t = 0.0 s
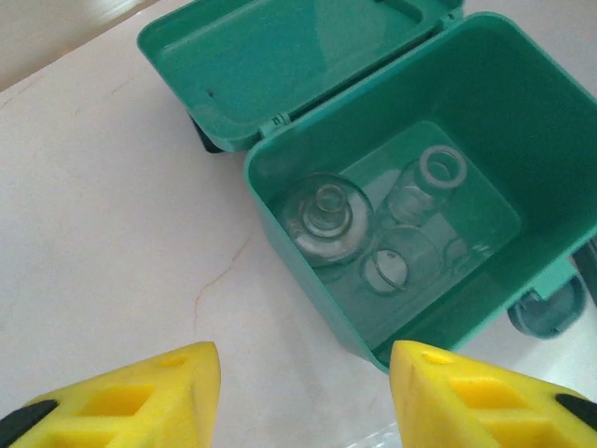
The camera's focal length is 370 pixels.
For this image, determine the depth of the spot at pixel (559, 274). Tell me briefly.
Approximately 197 millimetres.

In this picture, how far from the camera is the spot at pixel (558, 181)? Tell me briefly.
The camera is 281 millimetres from the spot at pixel (558, 181).

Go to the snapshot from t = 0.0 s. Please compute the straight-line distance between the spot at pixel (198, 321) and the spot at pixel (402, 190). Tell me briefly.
200 millimetres

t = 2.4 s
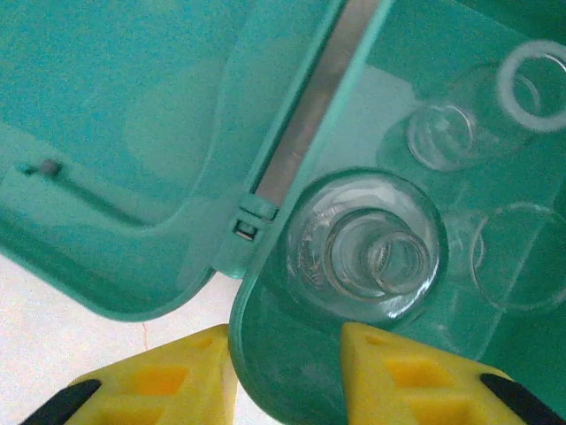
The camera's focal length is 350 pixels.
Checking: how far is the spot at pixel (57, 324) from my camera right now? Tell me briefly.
201 millimetres, roughly.

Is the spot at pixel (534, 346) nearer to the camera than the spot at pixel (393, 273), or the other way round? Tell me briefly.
The spot at pixel (393, 273) is the nearer one.

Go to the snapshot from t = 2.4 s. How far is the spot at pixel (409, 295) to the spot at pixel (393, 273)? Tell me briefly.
Estimated: 10 millimetres.

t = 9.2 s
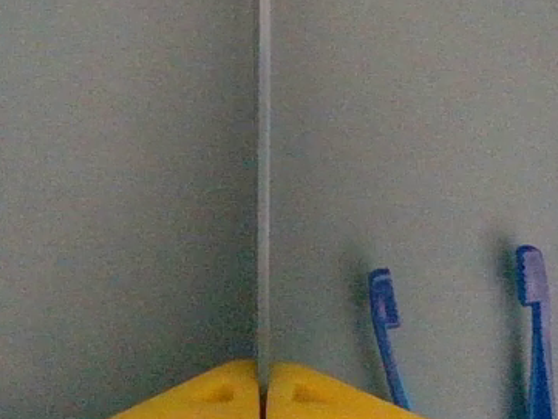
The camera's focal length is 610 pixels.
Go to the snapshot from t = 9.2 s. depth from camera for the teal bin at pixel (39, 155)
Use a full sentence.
The camera is 120 millimetres from the teal bin at pixel (39, 155).

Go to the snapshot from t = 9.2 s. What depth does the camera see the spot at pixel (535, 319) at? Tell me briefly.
Somewhere near 125 millimetres.

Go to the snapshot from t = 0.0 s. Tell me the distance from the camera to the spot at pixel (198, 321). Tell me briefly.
That's 306 millimetres.

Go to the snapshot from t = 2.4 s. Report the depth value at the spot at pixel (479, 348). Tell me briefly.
198 millimetres or so.

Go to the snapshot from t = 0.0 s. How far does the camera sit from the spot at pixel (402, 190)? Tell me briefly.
Depth: 297 millimetres.

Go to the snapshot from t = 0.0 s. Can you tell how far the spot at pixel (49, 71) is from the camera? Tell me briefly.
372 millimetres, roughly.

